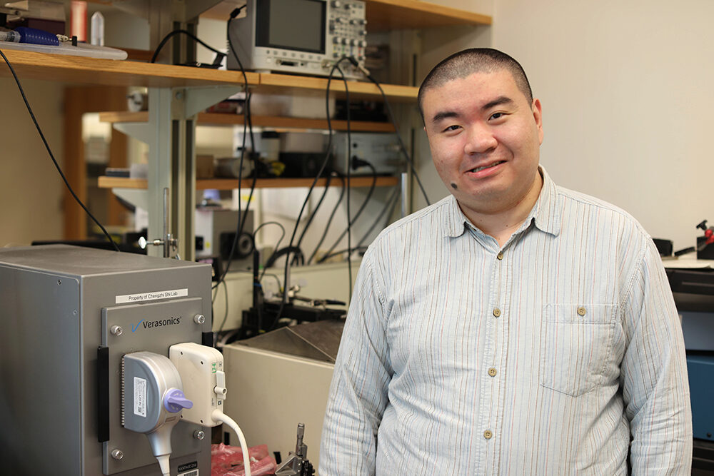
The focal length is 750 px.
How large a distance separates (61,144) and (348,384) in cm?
521

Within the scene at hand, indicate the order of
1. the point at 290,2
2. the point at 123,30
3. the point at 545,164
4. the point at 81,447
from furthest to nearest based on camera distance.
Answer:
the point at 123,30, the point at 545,164, the point at 290,2, the point at 81,447

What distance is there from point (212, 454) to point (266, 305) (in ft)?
2.37

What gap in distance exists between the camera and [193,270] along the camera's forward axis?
132cm

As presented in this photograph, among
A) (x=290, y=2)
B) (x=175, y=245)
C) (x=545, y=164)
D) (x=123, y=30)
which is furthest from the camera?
(x=123, y=30)

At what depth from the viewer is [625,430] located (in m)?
1.24

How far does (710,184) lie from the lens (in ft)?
7.29

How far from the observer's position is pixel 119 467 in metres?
1.24

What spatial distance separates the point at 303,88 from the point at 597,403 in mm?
1363

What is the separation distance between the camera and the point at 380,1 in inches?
95.5

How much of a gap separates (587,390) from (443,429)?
24cm

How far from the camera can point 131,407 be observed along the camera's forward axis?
1212 millimetres

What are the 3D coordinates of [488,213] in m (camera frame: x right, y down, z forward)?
(0.23, -0.04, 1.29)

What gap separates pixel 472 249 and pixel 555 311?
0.59 feet

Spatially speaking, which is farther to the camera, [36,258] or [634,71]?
[634,71]

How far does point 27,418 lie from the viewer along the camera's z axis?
1.32 m

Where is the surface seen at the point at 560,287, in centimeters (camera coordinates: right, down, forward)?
(33, 8, 122)

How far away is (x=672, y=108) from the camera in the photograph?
89.9 inches

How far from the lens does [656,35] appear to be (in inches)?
91.0

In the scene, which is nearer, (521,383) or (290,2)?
(521,383)

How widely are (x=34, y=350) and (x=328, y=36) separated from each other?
1.38 meters

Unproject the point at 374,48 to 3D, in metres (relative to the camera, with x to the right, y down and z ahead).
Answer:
(0.07, -0.75, 2.96)
